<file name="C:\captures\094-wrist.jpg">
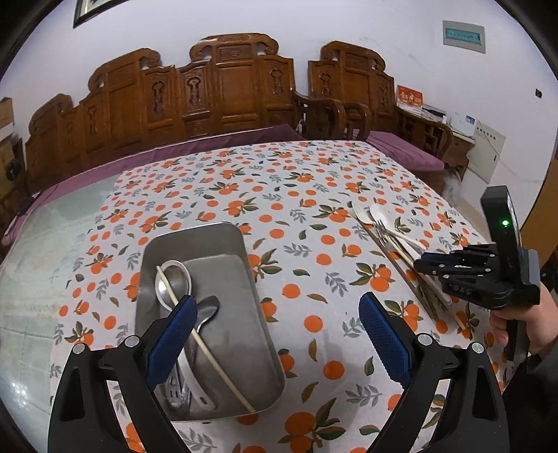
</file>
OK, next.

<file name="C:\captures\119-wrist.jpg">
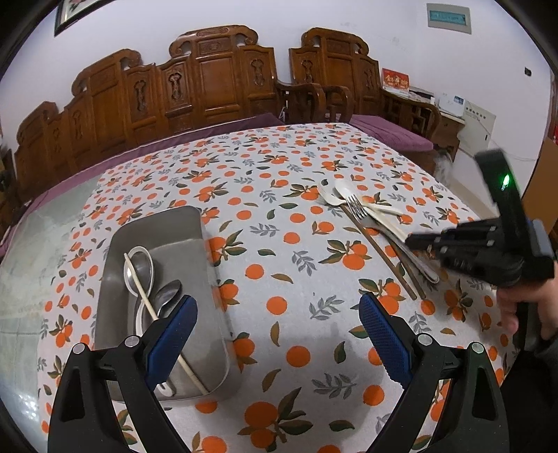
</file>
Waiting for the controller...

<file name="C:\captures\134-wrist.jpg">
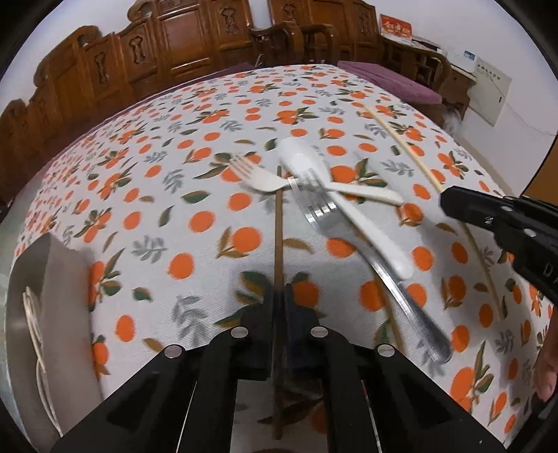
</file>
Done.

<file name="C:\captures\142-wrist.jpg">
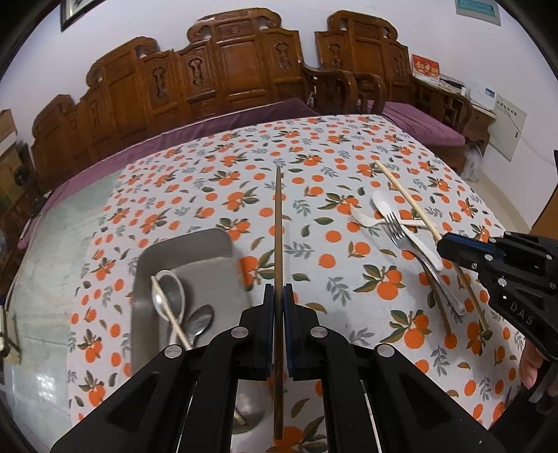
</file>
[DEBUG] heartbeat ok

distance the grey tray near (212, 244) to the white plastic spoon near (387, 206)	25.4 centimeters.
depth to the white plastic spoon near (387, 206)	29.4 centimeters.
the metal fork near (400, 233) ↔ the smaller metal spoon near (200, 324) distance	28.3 centimeters.
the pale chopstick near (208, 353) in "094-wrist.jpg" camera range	17.9 centimeters.
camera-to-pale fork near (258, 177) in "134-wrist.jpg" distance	18.2 centimeters.
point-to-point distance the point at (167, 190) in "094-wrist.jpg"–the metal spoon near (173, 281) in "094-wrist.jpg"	27.2 centimeters.
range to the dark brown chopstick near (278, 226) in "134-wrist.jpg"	15.6 centimeters.
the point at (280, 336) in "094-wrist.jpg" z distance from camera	20.6 centimeters.
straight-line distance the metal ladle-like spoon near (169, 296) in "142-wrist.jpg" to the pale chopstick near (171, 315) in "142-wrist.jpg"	3.1 centimeters.
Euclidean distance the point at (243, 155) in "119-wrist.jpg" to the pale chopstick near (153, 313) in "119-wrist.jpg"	39.1 centimeters.
